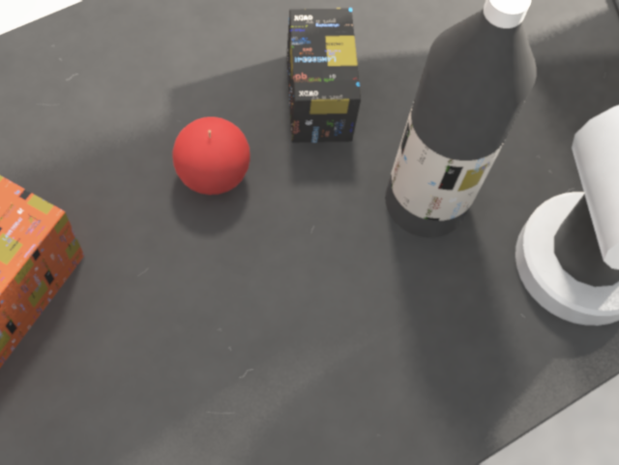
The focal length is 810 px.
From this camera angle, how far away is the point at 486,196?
2.898ft

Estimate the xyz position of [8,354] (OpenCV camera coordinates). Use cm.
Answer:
(-28.8, 11.6, 76.7)

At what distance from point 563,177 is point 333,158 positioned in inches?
9.87

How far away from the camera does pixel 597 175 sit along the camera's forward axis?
0.695m

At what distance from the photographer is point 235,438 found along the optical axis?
753 mm

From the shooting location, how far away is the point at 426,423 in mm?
771

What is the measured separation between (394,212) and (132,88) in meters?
0.328

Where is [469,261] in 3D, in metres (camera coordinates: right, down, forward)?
(0.165, 0.029, 0.848)

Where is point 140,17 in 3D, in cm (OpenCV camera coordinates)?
(-20.0, -25.5, 96.0)

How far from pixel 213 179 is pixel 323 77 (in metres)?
0.156

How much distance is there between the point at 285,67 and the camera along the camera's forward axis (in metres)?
0.941

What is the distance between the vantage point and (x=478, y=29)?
0.619m

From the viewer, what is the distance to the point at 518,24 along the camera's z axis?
0.608 m

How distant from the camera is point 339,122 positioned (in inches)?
34.09

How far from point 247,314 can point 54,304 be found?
0.627ft

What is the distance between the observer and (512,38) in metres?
0.615
